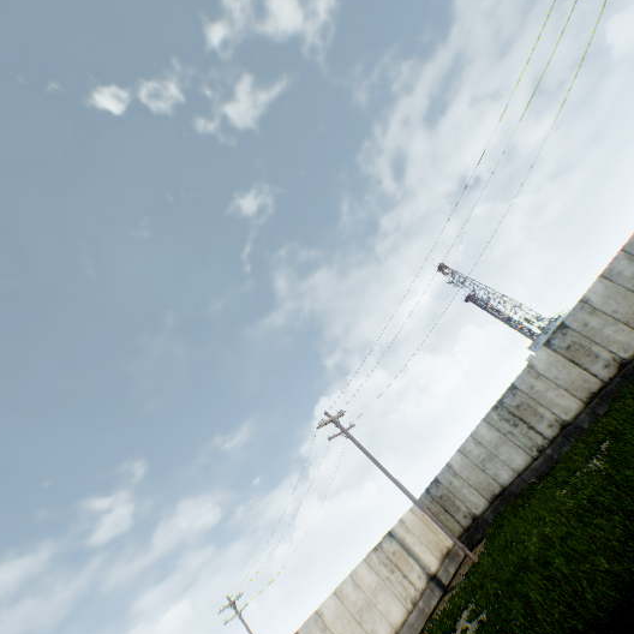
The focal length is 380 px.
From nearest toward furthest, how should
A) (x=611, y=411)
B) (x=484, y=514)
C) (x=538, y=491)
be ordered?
(x=611, y=411)
(x=538, y=491)
(x=484, y=514)

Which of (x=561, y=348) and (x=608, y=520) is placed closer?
(x=608, y=520)

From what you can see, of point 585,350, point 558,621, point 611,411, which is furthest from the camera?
point 585,350

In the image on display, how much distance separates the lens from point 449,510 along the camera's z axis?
21.3 meters

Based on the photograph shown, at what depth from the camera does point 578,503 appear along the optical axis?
9893 millimetres

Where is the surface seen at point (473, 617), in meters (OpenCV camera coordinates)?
(4.89, 9.34, 11.45)

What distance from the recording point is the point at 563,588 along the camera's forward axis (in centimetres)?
671

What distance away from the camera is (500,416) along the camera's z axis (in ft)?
62.3

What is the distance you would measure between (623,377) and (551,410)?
10.5 feet

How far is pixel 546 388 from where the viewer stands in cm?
1750

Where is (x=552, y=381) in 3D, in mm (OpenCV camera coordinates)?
(10916, 2975, 17325)

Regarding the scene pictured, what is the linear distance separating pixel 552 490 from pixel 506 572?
3904 millimetres

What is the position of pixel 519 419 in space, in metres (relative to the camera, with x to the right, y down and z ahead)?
(9.98, 5.06, 18.43)

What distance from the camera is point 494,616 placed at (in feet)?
29.5

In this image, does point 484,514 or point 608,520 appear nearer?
point 608,520

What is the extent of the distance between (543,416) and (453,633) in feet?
32.9

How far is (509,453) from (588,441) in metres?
5.07

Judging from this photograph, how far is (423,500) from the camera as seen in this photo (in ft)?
73.3

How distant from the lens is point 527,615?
719 cm

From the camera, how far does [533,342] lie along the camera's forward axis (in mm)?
76859

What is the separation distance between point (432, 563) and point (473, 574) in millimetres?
5242

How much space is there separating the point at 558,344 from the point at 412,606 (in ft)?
45.3

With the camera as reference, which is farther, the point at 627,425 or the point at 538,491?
the point at 538,491
